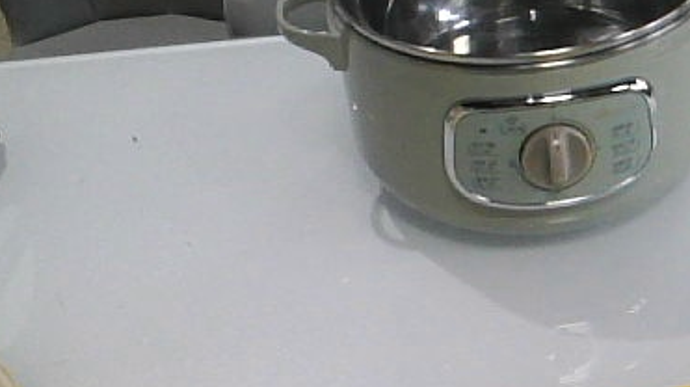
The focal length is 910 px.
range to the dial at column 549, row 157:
51 centimeters
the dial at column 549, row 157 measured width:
4 centimeters
